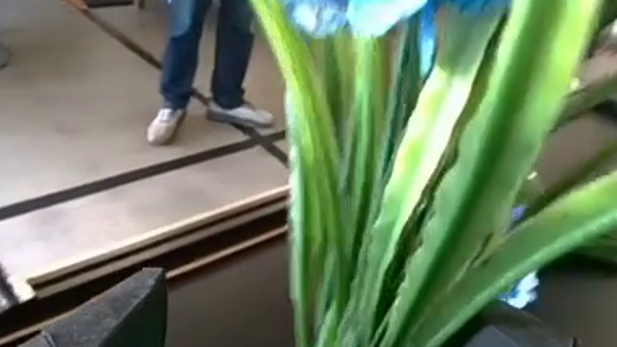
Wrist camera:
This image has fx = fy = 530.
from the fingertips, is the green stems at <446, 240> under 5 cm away yes
